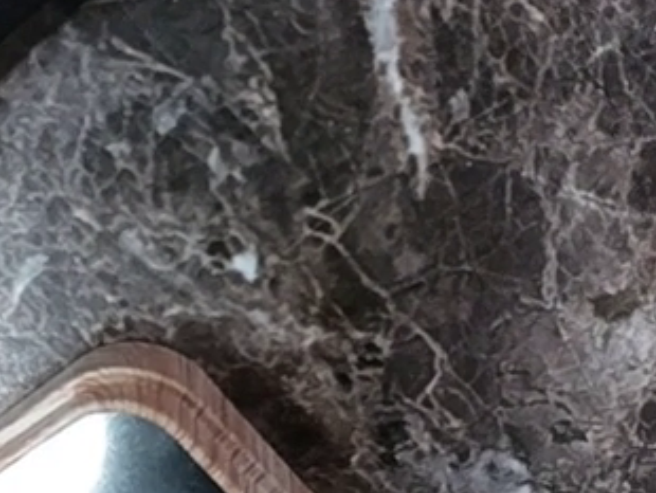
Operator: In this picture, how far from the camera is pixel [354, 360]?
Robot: Somewhere near 10.5 centimetres.
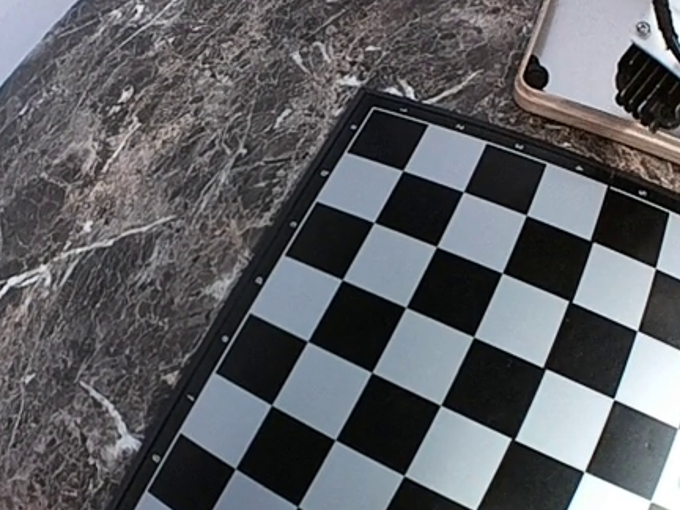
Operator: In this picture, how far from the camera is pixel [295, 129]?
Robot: Somewhere near 30.9 centimetres.
